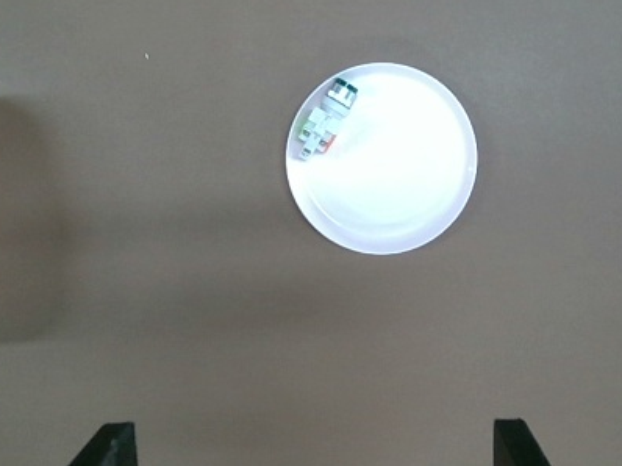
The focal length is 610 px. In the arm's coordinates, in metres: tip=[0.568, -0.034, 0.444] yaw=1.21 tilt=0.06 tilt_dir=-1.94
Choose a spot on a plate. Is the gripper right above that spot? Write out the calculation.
Plate: pixel (391, 185)
Where the gripper would land: (366, 220)
Error right in the picture ~ 0.025 m
Error up in the picture ~ 0.035 m
Picture right, in the arm's axes = (cos(yaw), sin(yaw)) = (cos(1.21), sin(1.21)) = (0.353, 0.936)
Picture up, in the arm's axes = (-sin(yaw), cos(yaw)) = (-0.936, 0.353)
Move = error right * picture right + error up * picture up = 0.025 * (0.353, 0.936) + 0.035 * (-0.936, 0.353) = (-0.024, 0.036) m
Target = tip + move = (0.568, -0.034) + (-0.024, 0.036) = (0.544, 0.002) m
Length of the move = sqrt((-0.024)**2 + 0.036**2) = 0.043 m
Lined up (within 0.02 m)? 0.043 >= 0.02, so no
